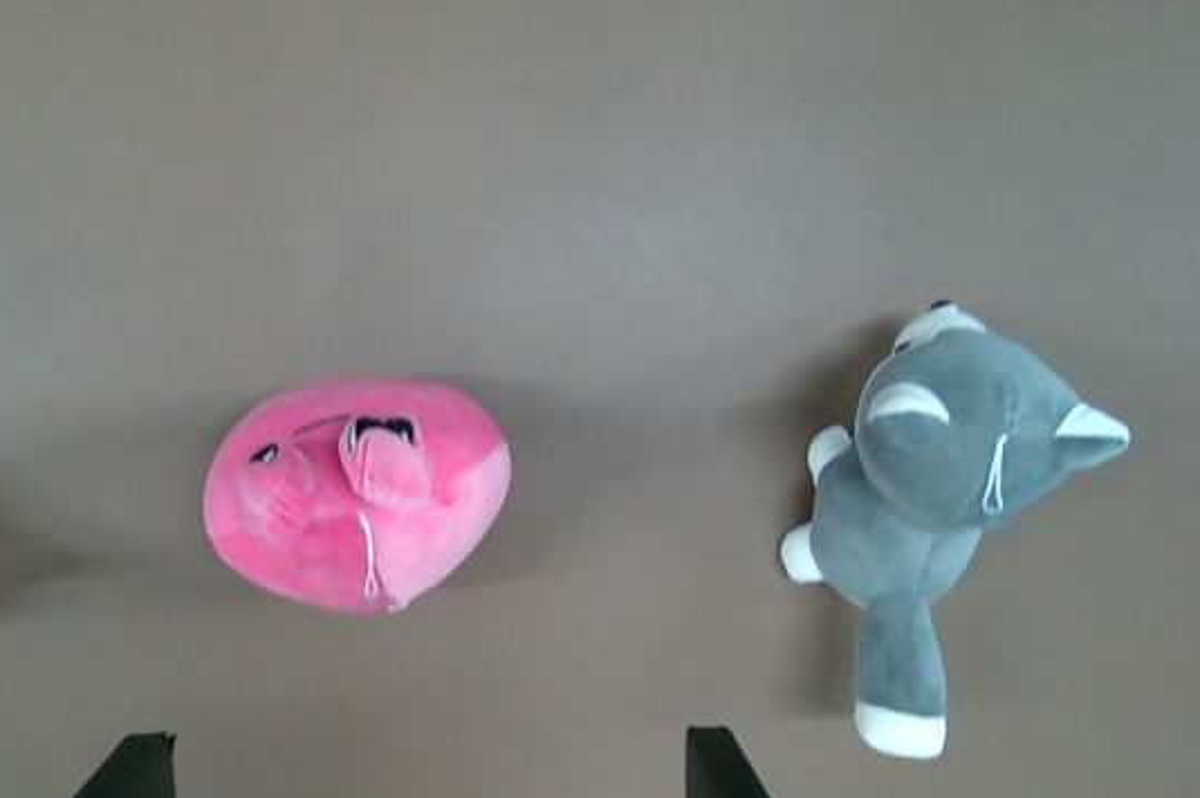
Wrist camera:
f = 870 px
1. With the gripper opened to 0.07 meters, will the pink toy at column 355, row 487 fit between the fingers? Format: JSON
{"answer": false}
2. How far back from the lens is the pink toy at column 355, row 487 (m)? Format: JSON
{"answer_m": 0.449}
